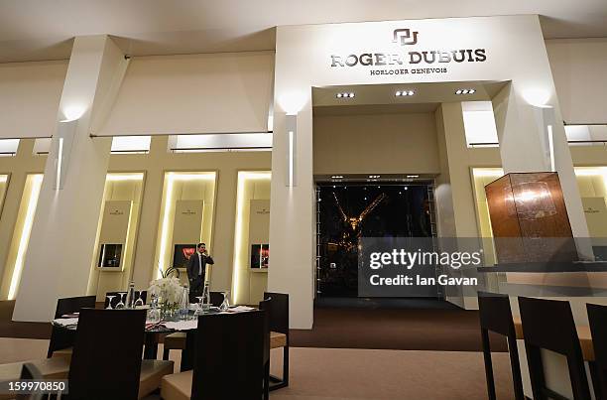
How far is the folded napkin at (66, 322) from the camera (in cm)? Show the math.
Edges: (52, 322), (77, 321)
True span ≈ 18.6 cm
Span in pixels = √((77 - 52)² + (322 - 321)²) = 25 px
Focal length ≈ 300 px
Distance = focal length × true span / span in pixels = 300 × 18.6 / 25 = 223.2 cm
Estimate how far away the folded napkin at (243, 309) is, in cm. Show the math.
Edges: (227, 310), (255, 308)
True span ≈ 27.3 cm
Span in pixels = √((255 - 227)² + (310 - 308)²) = 28 px
Distance = focal length × true span / span in pixels = 300 × 27.3 / 28 = 292.5 cm
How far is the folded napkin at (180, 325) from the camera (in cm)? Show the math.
Edges: (162, 324), (198, 321)
True span ≈ 24.9 cm
Span in pixels = √((198 - 162)² + (324 - 321)²) = 36 px
Distance = focal length × true span / span in pixels = 300 × 24.9 / 36 = 207.5 cm
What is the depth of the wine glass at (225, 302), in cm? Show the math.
Edges: (228, 291), (223, 310)
True span ≈ 18.5 cm
Span in pixels = √((228 - 223)² + (310 - 291)²) = 20 px
Distance = focal length × true span / span in pixels = 300 × 18.5 / 20 = 277.5 cm
